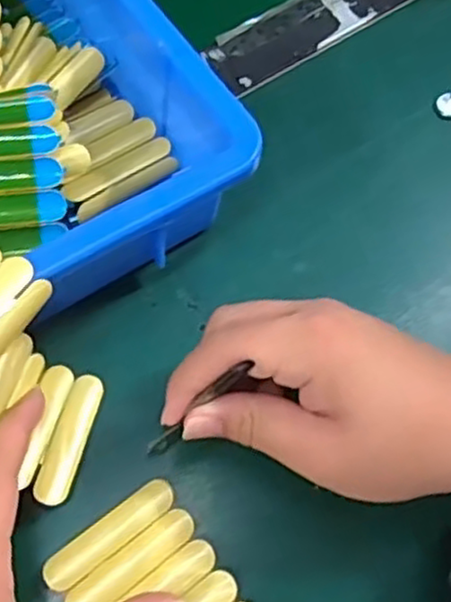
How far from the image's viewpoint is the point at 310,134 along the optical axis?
413 mm

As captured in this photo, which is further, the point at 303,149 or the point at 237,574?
the point at 303,149

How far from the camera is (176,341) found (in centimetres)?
36.3

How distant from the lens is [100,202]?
360 millimetres

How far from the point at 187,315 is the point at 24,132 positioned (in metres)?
0.12

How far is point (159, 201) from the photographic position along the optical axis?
302 millimetres

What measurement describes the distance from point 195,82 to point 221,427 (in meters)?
0.16

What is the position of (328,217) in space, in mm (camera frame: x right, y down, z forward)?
(56, -46, 389)

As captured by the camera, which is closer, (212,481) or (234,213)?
(212,481)

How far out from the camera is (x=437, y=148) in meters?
0.42

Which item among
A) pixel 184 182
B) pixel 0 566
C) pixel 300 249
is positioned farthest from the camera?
pixel 300 249

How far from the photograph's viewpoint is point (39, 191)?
325 mm

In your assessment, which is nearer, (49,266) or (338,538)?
(49,266)

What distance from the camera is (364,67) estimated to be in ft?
1.42

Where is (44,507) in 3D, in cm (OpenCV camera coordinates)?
(-7.9, 8.9, 31.9)

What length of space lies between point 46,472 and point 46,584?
0.148ft

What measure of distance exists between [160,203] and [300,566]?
17.4 centimetres

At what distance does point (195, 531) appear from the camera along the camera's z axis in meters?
0.33

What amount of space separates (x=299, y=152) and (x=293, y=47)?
0.256ft

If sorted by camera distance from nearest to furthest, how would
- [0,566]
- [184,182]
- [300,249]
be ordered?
1. [0,566]
2. [184,182]
3. [300,249]

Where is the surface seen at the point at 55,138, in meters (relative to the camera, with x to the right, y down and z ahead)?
(-0.079, -0.075, 0.325)

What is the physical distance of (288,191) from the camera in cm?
39.5
